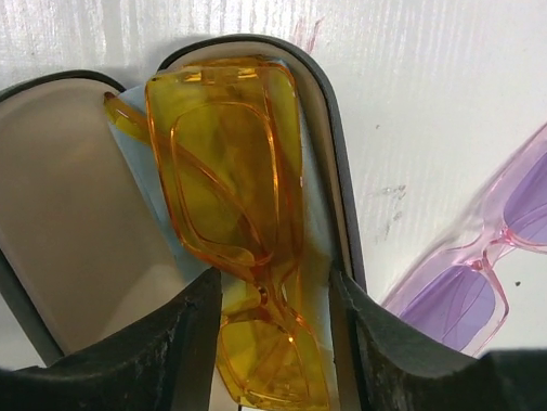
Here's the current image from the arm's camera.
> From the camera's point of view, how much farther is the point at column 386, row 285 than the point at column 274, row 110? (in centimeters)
8.9 cm
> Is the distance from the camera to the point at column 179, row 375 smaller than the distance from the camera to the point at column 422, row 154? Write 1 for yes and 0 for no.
1
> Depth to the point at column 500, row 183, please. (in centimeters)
20.5 cm
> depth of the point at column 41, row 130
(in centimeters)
11.1 cm
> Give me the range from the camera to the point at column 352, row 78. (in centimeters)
16.3 cm
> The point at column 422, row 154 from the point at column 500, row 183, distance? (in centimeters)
5.1 cm
